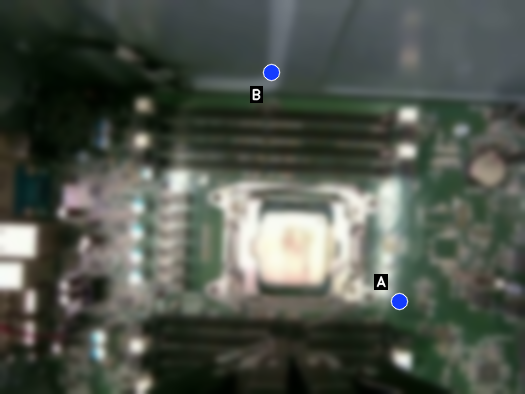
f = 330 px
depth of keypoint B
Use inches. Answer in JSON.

{"answer_in": 6.8}

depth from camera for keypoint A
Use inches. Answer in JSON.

{"answer_in": 7.7}

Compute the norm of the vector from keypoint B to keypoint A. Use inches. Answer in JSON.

{"answer_in": 6.0}

